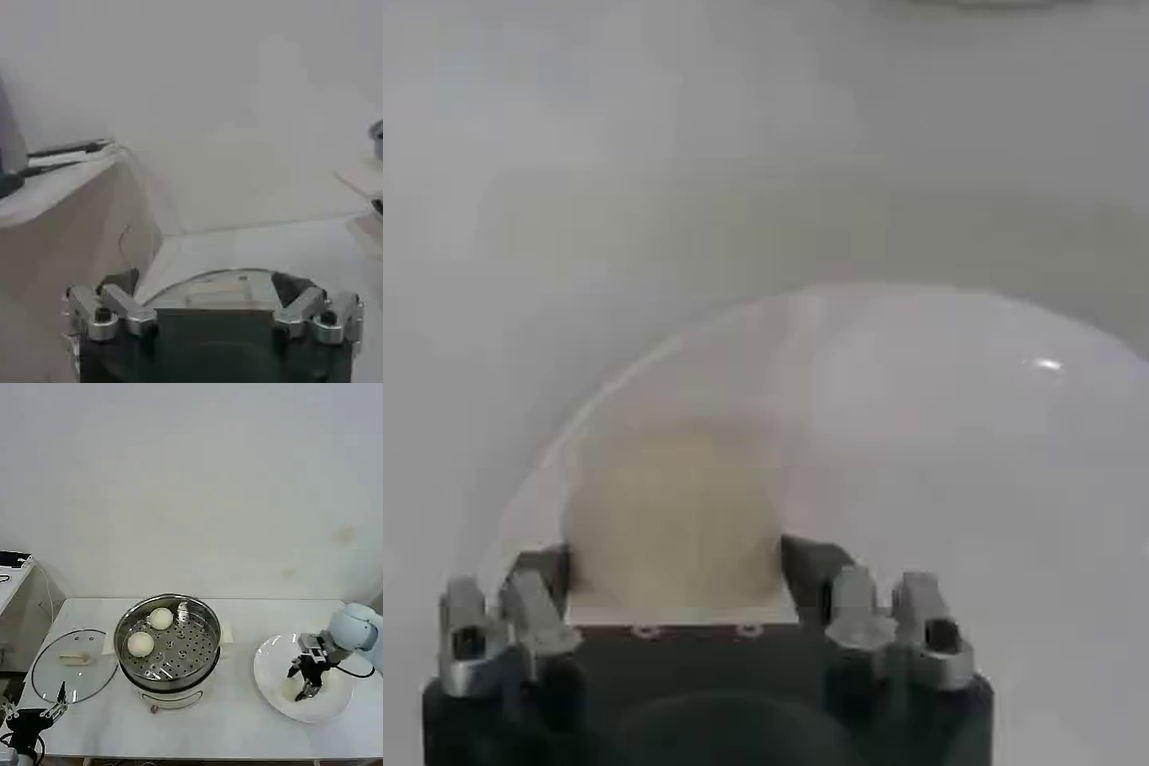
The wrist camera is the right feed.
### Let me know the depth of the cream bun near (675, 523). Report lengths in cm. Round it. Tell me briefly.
Looking through the camera, the cream bun near (675, 523) is about 19 cm away.

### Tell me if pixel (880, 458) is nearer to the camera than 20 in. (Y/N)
Y

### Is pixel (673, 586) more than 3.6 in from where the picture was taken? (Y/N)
Y

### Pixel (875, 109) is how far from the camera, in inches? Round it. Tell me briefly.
In this image, the depth of pixel (875, 109) is roughly 12 in.

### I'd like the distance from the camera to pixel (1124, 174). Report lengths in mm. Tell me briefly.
Pixel (1124, 174) lies at roughly 315 mm from the camera.

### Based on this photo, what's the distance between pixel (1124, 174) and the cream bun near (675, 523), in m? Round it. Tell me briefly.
The distance of pixel (1124, 174) from the cream bun near (675, 523) is about 0.24 m.

